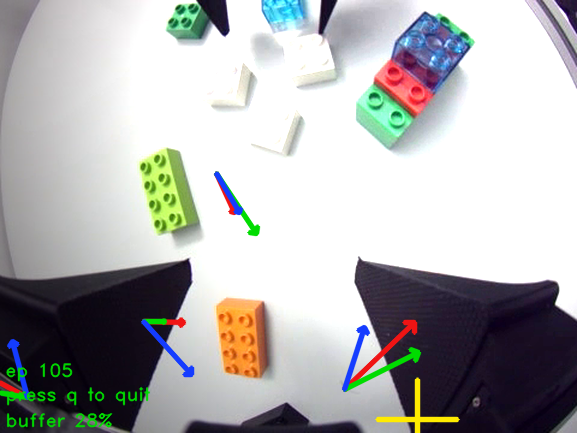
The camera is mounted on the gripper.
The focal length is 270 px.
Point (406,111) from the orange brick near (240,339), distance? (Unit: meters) approximately 0.185 metres
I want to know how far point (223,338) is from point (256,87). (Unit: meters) approximately 0.193 metres
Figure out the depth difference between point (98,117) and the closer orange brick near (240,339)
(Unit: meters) approximately 0.047 metres
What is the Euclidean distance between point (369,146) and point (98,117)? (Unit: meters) approximately 0.276 metres
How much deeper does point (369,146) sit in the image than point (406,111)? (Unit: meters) approximately 0.044 metres
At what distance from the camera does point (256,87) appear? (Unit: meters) approximately 0.191 metres
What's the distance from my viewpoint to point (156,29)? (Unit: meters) approximately 0.209 metres
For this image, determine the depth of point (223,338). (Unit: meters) approximately 0.189 metres
